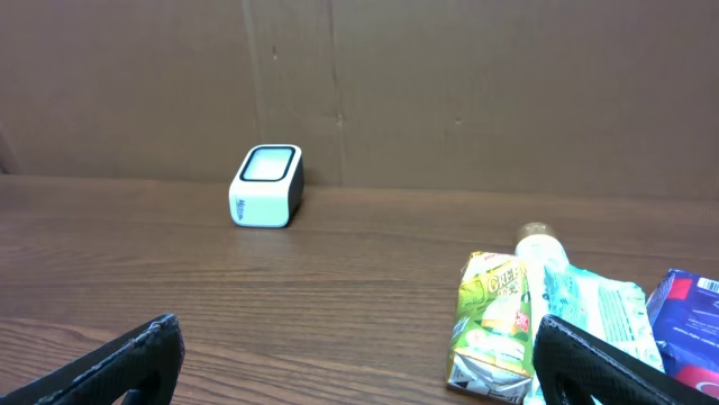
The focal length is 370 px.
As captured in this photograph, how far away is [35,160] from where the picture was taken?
817 mm

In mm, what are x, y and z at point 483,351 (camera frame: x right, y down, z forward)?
(91, 107, 258)

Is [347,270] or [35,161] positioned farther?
[35,161]

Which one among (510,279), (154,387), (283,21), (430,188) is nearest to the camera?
(154,387)

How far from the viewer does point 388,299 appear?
38.0 cm

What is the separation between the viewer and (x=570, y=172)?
0.566 m

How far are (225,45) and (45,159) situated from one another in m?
0.547

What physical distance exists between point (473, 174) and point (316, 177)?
0.275 m

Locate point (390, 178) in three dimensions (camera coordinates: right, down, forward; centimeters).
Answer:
(6.0, -3.9, 63.7)

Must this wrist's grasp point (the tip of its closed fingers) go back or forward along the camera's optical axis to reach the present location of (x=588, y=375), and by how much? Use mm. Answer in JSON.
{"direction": "back", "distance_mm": 21}

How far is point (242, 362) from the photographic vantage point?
31.6cm

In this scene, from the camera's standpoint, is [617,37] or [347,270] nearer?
[347,270]

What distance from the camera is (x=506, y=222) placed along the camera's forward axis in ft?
1.677

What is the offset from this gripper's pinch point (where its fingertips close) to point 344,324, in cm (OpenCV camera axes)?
(-1.1, 8.4, 25.6)

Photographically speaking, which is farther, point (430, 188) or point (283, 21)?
point (430, 188)

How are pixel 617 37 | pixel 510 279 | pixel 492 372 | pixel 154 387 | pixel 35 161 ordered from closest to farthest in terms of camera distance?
pixel 154 387 < pixel 492 372 < pixel 510 279 < pixel 617 37 < pixel 35 161

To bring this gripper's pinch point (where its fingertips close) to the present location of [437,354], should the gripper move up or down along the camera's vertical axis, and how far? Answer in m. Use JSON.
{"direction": "down", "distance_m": 0.098}

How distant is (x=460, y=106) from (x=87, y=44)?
2.221 feet

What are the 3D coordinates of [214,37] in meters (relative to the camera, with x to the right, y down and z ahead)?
(-0.235, -0.270, 0.600)

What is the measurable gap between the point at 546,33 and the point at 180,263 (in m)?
0.573

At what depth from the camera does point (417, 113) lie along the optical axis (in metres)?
0.579

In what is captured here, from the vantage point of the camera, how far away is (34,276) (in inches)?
17.67

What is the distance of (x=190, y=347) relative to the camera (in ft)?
1.097

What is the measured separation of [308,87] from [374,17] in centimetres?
14.9

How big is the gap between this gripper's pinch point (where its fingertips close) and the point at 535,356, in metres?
0.048

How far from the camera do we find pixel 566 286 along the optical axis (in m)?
0.297

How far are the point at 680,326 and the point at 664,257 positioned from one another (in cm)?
20.9
